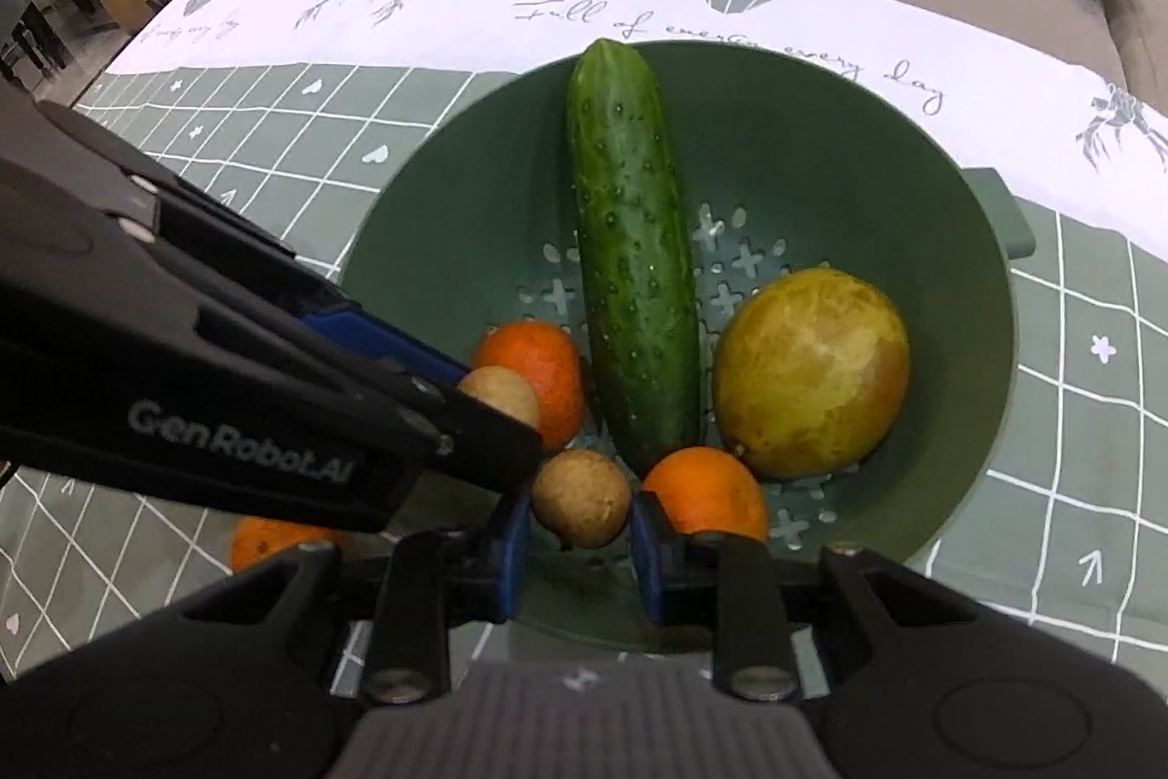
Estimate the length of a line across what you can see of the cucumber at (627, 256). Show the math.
Physical size ≈ 3.5 cm
Edge pixels: (581, 262), (689, 250)
Size in pixels = √((689 − 581)² + (262 − 250)²) = 109 px
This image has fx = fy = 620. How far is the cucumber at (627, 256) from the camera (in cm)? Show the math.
Depth = focal length × physical size ÷ size in pixels = 620 × 3.5 ÷ 109 = 19.9 cm
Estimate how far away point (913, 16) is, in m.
0.312
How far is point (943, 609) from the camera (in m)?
0.067
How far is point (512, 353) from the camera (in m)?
0.198
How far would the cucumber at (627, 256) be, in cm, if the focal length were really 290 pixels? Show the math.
Depth = focal length × physical size ÷ size in pixels = 290 × 3.5 ÷ 109 = 9.3 cm
